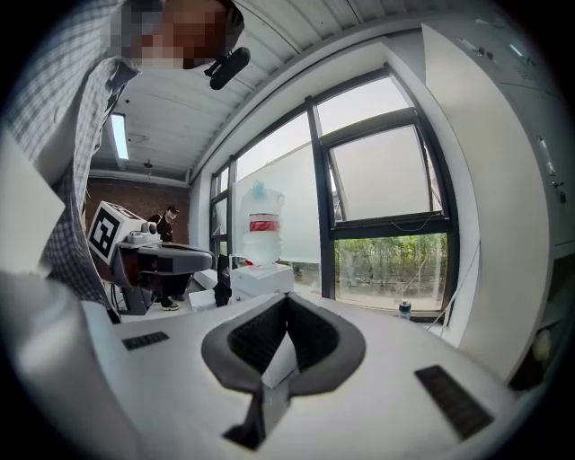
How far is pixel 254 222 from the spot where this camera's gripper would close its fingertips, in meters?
0.653

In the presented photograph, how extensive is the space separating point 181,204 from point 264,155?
108.45 inches

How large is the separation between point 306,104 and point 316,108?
0.380 ft

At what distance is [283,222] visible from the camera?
4.856 feet

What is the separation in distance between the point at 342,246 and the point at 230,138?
2.129 metres

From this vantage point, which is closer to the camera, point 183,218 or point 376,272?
point 376,272

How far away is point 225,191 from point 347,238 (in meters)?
2.220

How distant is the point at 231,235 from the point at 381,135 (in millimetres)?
2278

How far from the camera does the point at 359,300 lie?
0.985 meters

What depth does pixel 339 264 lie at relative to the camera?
111.7 centimetres

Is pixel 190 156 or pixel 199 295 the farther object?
pixel 190 156

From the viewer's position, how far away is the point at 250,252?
0.737m

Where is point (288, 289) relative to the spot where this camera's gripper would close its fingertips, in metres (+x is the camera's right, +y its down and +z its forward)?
(0.013, 0.312, 0.672)

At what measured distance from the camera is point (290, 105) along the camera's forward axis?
1272 millimetres

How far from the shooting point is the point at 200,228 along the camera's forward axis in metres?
2.538

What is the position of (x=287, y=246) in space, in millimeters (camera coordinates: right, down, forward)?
(1, 185, 1442)

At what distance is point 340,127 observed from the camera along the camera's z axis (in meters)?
1.051

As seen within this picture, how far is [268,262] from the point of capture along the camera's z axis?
2.535 ft

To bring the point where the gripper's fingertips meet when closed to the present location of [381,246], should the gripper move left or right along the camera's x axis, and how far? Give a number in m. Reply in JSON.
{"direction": "right", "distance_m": 0.717}

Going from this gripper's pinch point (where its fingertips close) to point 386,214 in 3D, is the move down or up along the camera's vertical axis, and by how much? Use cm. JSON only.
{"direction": "up", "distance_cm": 16.7}

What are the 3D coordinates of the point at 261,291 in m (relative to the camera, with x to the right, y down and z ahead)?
(-0.129, 0.309, 0.633)

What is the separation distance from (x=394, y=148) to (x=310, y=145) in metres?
0.779

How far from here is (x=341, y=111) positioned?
1.029 metres

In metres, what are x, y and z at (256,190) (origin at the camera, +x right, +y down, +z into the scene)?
(-0.181, -0.227, 0.754)

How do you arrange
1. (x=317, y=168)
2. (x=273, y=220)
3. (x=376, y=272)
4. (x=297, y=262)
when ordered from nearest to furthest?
(x=273, y=220)
(x=376, y=272)
(x=317, y=168)
(x=297, y=262)

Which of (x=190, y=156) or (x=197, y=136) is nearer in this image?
(x=197, y=136)

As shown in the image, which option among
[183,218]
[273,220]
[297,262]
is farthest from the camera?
[183,218]
